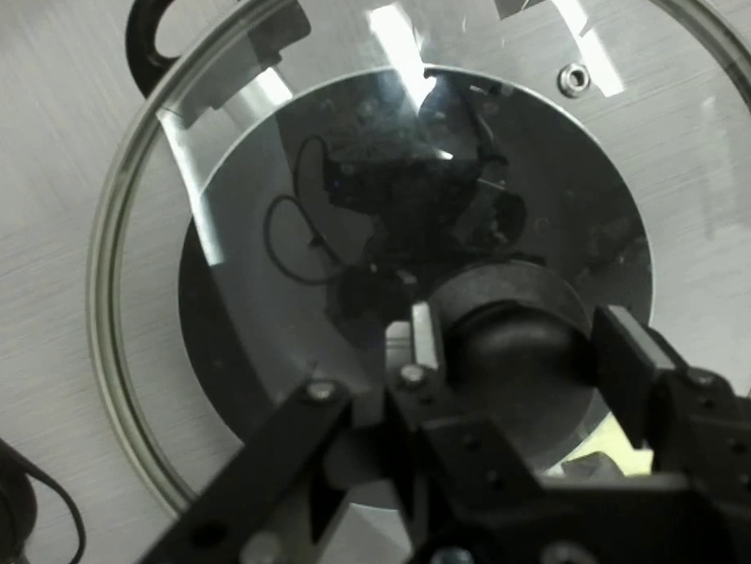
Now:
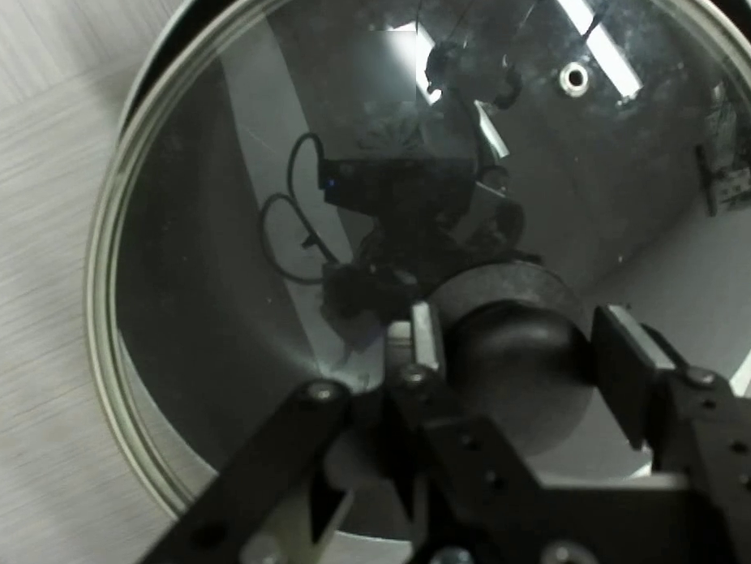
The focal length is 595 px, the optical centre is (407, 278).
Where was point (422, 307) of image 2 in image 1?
moved
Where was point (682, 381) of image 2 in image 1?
on the gripper
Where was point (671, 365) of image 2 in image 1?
on the gripper
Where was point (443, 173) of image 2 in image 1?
moved
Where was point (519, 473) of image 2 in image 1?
on the gripper
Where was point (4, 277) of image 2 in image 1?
hidden
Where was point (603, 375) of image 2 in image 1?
on the gripper
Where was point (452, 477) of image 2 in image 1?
on the gripper
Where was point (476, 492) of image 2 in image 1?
on the gripper
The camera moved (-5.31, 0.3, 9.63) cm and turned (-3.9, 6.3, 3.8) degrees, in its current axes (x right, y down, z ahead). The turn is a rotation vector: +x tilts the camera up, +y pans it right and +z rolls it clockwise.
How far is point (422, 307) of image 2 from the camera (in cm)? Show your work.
In image 1: it moved, so can't triangulate
Depth ≈ 16.3 cm
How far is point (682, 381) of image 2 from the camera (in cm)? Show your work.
In image 1: it moves with the camera, so can't triangulate
Depth ≈ 12.6 cm
